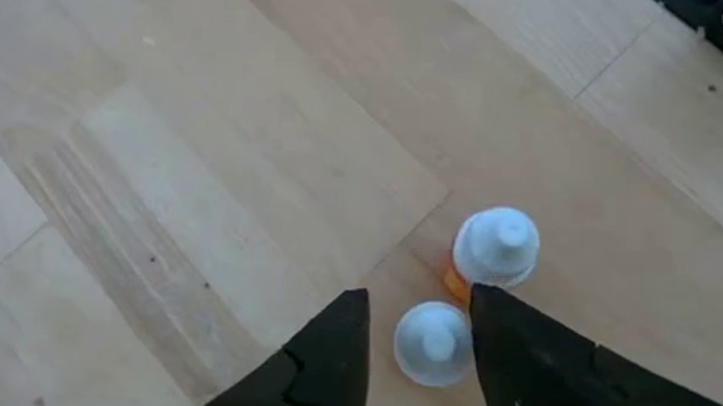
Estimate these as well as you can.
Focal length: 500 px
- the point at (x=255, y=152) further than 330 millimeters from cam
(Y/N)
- N
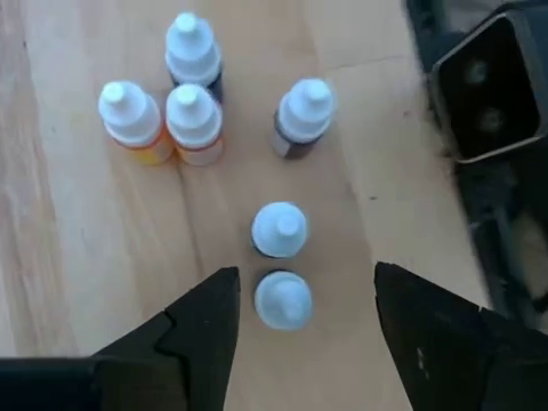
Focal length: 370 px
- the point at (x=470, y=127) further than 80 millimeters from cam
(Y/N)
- Y
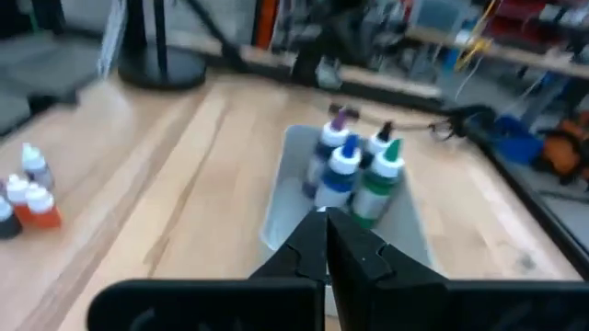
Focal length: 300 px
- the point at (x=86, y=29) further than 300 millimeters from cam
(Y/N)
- Y
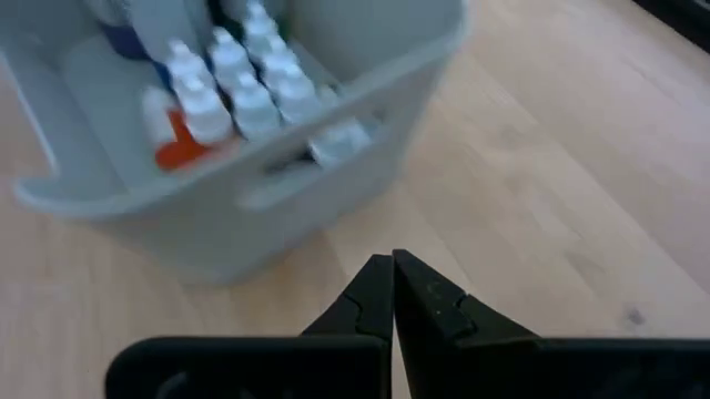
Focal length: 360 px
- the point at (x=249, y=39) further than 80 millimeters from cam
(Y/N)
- Y
